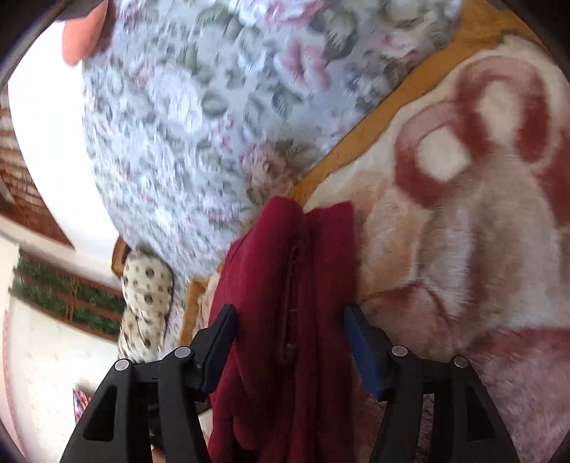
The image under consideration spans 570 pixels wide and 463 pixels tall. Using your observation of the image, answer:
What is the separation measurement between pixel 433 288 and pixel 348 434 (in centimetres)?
8.8

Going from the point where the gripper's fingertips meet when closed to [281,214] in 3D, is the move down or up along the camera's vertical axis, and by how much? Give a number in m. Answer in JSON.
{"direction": "up", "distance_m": 0.059}

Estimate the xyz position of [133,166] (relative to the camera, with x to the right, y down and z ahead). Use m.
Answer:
(-0.366, -0.204, 0.403)

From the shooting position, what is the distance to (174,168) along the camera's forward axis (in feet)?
1.200

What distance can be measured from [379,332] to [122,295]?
2375 millimetres

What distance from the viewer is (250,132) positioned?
0.248 metres

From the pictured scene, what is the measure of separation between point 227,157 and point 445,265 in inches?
11.87

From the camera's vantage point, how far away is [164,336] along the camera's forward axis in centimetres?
67.7

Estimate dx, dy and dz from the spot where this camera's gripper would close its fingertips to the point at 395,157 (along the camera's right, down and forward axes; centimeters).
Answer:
(7.6, -10.3, 0.2)

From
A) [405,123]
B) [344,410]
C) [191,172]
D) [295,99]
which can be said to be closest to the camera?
[344,410]

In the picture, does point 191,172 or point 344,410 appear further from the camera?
point 191,172

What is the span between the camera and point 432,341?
0.248 ft

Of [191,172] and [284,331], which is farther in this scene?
[191,172]

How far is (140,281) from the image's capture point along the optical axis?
65.6 centimetres

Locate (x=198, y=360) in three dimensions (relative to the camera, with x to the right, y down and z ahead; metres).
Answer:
(-0.032, 0.040, 0.070)

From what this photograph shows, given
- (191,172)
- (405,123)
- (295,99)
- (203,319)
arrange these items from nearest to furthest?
1. (405,123)
2. (295,99)
3. (191,172)
4. (203,319)

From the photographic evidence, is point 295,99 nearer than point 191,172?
Yes

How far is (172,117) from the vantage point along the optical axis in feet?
0.900

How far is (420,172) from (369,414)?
13.9cm

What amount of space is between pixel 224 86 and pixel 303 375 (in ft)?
0.979

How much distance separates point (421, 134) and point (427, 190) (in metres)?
0.047

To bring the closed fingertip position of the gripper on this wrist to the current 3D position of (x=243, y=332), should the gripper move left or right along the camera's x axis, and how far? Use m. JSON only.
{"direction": "left", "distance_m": 0.023}

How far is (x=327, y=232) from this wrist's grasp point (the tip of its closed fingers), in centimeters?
5.5

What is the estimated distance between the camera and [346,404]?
0.309 feet

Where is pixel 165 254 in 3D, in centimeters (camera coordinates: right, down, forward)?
(-42.7, 0.8, 69.5)

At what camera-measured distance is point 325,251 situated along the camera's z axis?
0.129 metres

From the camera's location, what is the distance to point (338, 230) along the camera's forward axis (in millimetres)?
134
